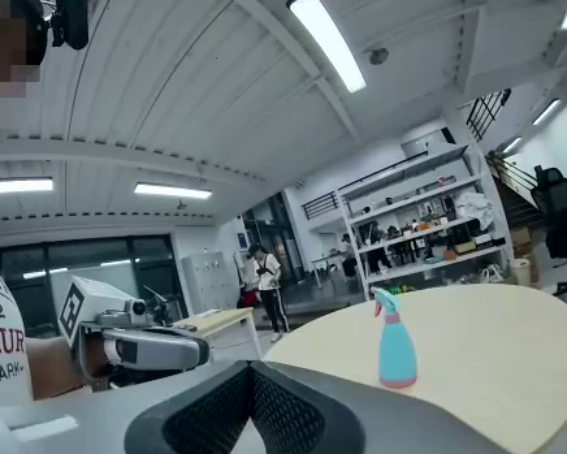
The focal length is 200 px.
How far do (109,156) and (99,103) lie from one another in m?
0.630

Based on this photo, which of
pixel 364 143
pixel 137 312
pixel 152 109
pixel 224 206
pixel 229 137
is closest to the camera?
pixel 137 312

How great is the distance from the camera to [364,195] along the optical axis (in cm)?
322.3

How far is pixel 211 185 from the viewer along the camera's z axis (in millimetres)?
3448

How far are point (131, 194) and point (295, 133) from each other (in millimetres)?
2749

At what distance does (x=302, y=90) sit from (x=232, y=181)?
1.763 metres

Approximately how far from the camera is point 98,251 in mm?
2779

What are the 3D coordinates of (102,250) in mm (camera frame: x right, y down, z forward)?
(-3503, 320, 2850)

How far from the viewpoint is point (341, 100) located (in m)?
2.446

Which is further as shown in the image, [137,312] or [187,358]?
[137,312]

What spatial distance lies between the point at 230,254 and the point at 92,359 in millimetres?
5179

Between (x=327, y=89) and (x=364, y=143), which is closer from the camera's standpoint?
(x=327, y=89)

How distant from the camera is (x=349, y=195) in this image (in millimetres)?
2955

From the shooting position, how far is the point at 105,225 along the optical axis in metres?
2.823

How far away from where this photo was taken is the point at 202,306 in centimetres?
344.1

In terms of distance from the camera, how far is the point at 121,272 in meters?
3.020

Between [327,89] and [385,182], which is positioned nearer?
[327,89]

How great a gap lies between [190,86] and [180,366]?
2.207m

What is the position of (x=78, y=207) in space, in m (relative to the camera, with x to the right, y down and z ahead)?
(-3.239, -0.481, 2.194)

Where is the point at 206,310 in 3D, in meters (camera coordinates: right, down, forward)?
(-1.524, 1.643, 3.463)

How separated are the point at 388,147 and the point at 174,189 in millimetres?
6974

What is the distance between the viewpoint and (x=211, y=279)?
12.587 feet

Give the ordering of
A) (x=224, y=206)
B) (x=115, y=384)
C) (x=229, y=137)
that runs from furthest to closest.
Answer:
(x=224, y=206)
(x=229, y=137)
(x=115, y=384)
